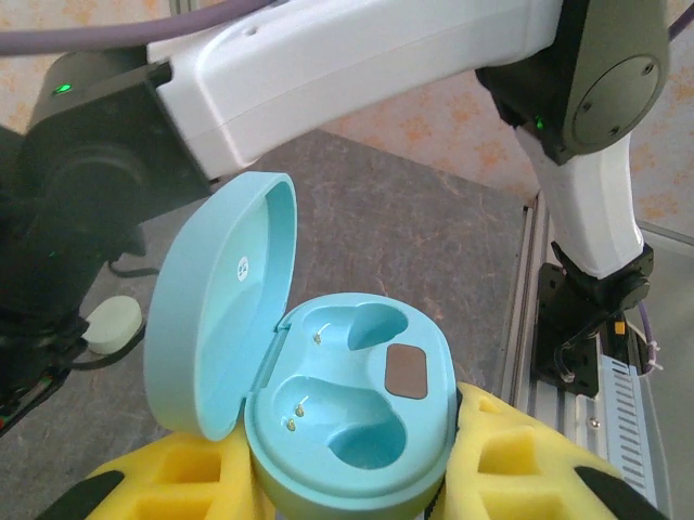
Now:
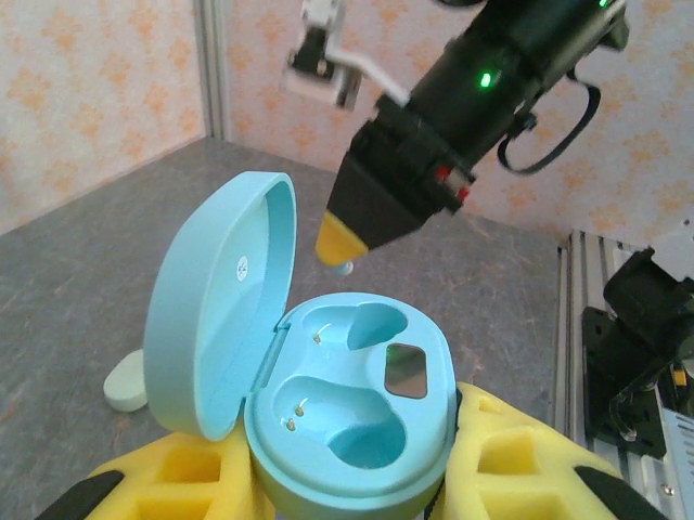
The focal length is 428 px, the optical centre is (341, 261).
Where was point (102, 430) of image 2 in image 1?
[82, 371]
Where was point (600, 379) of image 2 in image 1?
[549, 329]
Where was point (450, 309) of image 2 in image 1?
[416, 263]
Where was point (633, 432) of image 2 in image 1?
[572, 374]
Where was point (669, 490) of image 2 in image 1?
[596, 423]
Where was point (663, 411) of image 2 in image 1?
[601, 356]
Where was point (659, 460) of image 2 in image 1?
[592, 399]
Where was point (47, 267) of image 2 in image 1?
hidden
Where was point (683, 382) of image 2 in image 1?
[622, 332]
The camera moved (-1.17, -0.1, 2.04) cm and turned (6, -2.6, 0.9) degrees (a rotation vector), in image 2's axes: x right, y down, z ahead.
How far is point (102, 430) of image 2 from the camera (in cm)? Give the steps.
Same point in image 1: (82, 371)
Lens distortion: small
Corrected for the turn = (82, 371) rotated by (-6, 2.6, -0.9) degrees = (102, 421)
Disparity in y = 421 − 430 = -9 px, too small to triangulate
Estimated depth ≈ 36.9 cm
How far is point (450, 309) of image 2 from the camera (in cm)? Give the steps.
Same point in image 1: (416, 263)
Lens distortion: small
Corrected for the turn = (416, 263) rotated by (-6, 2.6, -0.9) degrees = (437, 307)
Disparity in x = 437 − 450 = -13 px
Pixels from centre = 437 − 341 = 96 px
Depth = (focal length × move right − pixels from centre × move ahead) / disparity = (428 × (-1.17) − 96 × 2.04) / (-13) = (-500.76 − 195.84) / (-13) = -696.6 / (-13) = 53.6 cm
